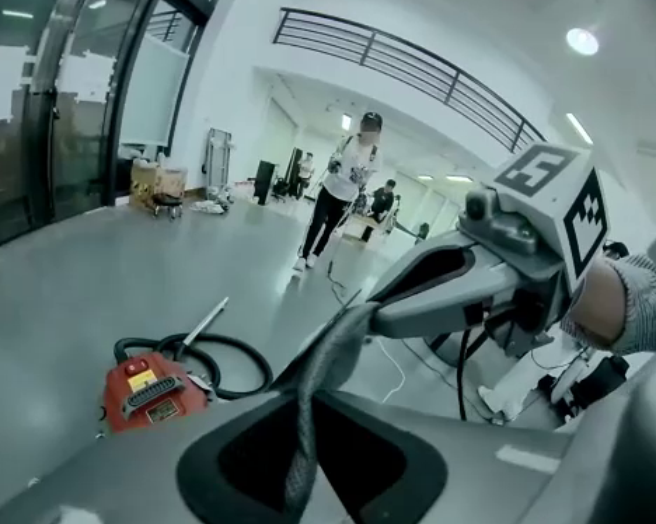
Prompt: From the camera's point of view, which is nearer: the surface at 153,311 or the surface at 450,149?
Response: In the depth comparison of the surface at 153,311 and the surface at 450,149, the closer one is the surface at 153,311.

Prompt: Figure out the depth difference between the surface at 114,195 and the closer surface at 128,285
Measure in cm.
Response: In this image, the surface at 114,195 is behind the surface at 128,285 by roughly 73 centimetres.

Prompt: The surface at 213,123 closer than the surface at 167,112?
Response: No

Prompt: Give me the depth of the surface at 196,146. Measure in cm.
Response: The surface at 196,146 sits 268 centimetres from the camera.

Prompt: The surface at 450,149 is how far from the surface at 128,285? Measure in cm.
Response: A straight line from the surface at 128,285 to the surface at 450,149 would be 532 centimetres long.

